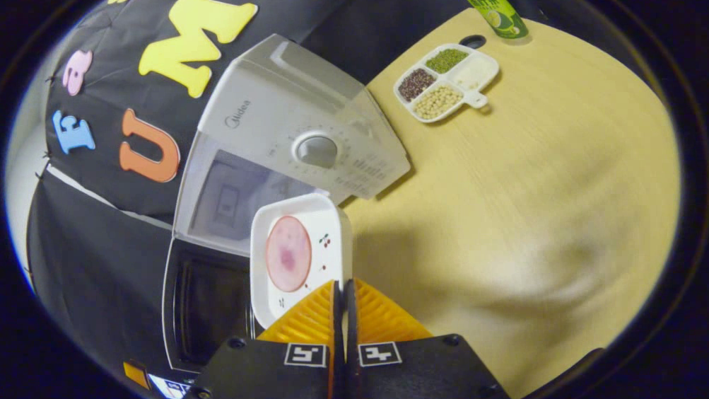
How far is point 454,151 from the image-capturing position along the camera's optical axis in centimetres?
24.4

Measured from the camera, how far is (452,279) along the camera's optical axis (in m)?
0.20

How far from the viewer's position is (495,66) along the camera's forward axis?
19.8 cm

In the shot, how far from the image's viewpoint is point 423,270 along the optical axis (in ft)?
0.74

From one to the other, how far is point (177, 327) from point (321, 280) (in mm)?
383

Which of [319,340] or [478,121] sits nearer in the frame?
[319,340]

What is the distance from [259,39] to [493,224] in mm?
649

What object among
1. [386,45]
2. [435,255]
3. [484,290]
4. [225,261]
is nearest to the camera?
[484,290]

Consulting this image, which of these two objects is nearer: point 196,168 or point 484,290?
point 484,290

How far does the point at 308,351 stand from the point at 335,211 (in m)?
0.11

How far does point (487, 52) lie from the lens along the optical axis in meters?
0.22

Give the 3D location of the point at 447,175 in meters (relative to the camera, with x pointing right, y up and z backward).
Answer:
(0.107, 0.030, -0.242)

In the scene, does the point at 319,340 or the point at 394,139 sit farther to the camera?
the point at 394,139

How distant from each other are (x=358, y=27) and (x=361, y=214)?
1.700 ft

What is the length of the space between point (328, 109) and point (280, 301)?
0.715 feet

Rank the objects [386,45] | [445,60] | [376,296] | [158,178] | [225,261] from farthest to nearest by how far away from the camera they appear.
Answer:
[158,178] > [386,45] > [225,261] > [445,60] > [376,296]

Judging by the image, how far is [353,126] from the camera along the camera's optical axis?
20.9 cm

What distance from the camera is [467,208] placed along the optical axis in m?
0.21

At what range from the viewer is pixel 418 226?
0.827 ft

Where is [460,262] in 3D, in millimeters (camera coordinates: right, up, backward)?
(105, -70, -197)

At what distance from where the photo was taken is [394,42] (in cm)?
45.0

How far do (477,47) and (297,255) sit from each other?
420mm

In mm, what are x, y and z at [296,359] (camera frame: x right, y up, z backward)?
(-18, -62, -57)
